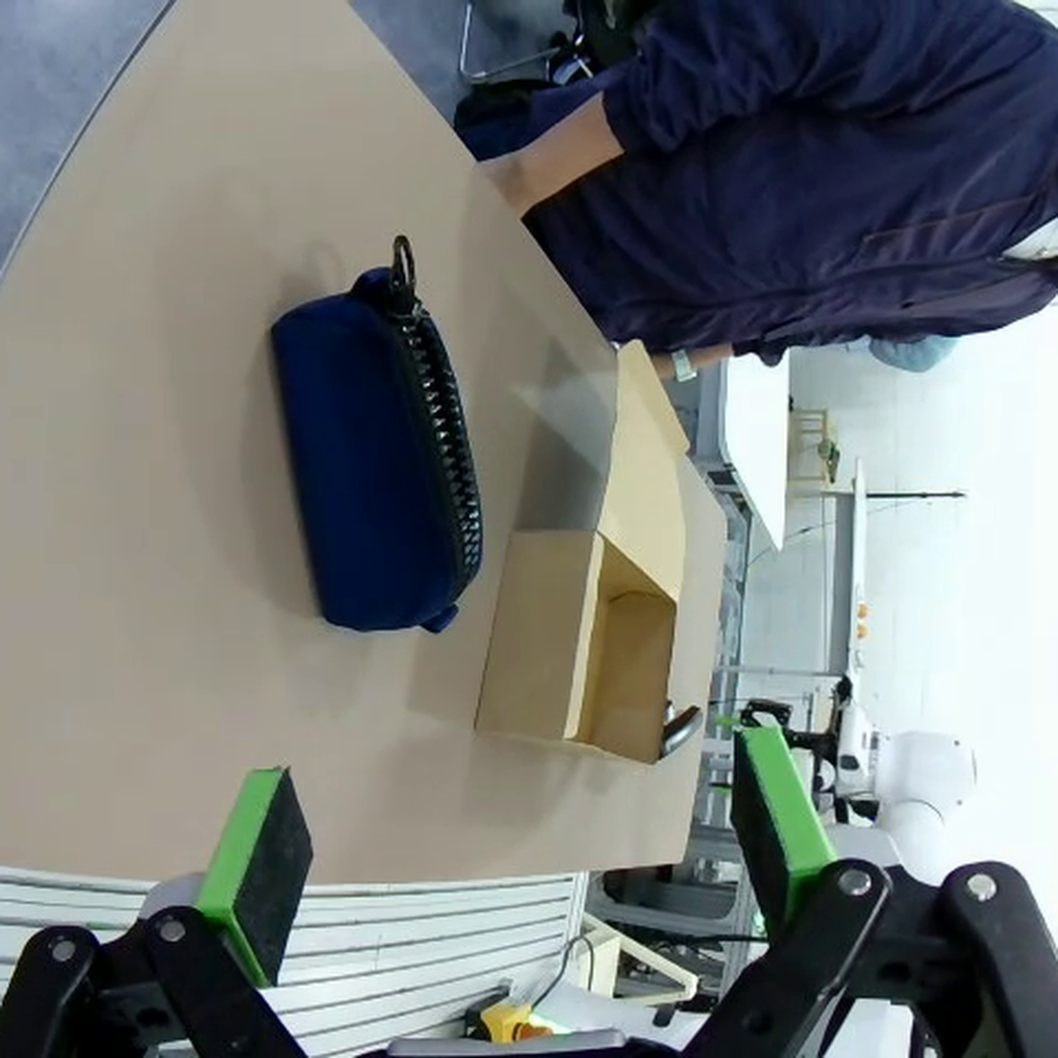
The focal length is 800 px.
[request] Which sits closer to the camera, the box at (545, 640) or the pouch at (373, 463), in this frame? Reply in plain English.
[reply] The pouch.
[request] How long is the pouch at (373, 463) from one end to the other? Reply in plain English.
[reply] Around 205 mm long.
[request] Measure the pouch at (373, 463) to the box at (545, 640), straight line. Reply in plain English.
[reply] About 265 mm, straight-line.
